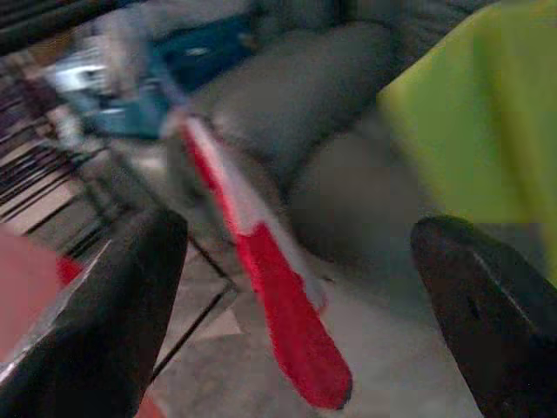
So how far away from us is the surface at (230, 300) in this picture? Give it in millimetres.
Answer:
Looks like 1037 millimetres.
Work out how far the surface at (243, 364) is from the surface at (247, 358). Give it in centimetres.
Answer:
Estimated: 1.8 centimetres.
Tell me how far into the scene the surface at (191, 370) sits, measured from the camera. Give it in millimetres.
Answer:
The camera is 902 millimetres from the surface at (191, 370).
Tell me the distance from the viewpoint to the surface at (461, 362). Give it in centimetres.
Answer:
8.3 centimetres, roughly.
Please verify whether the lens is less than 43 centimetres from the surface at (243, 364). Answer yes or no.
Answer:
no
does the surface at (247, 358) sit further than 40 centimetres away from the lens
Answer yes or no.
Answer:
yes
